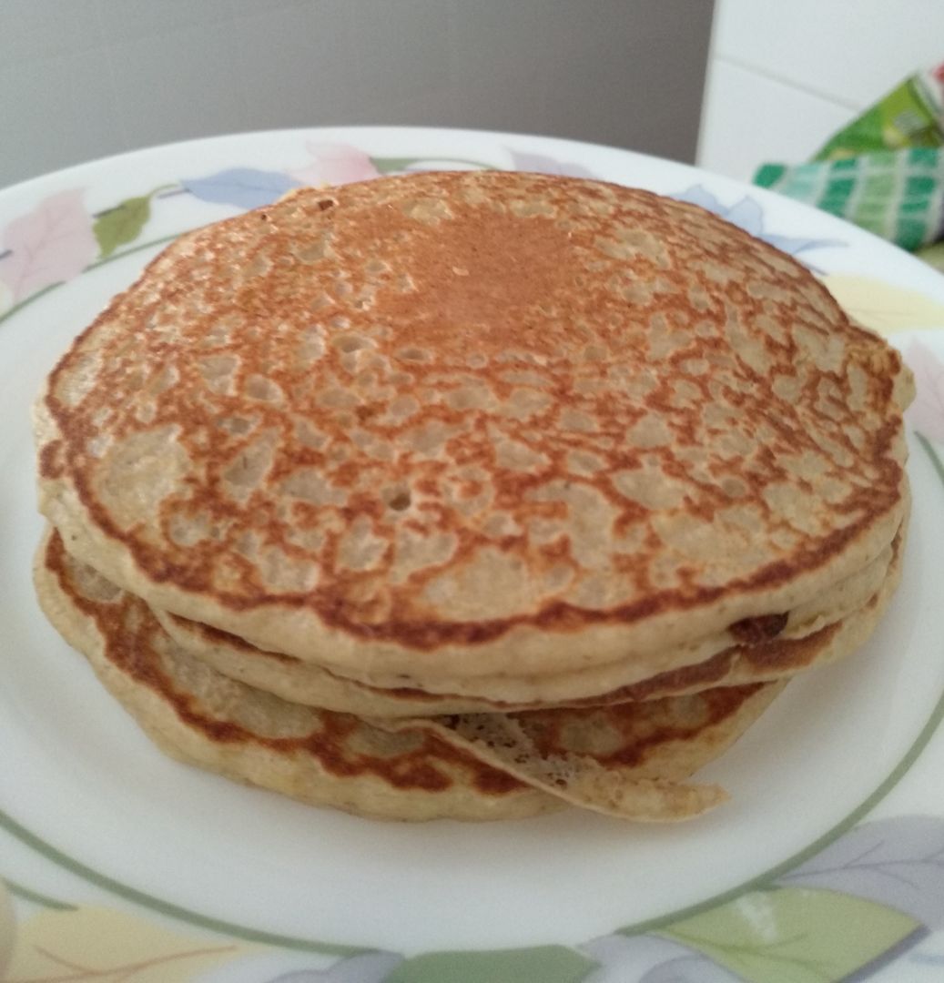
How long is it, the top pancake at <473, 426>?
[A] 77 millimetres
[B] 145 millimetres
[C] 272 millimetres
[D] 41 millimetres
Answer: [B] 145 millimetres
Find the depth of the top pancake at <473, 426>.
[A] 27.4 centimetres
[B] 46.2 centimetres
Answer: [A] 27.4 centimetres
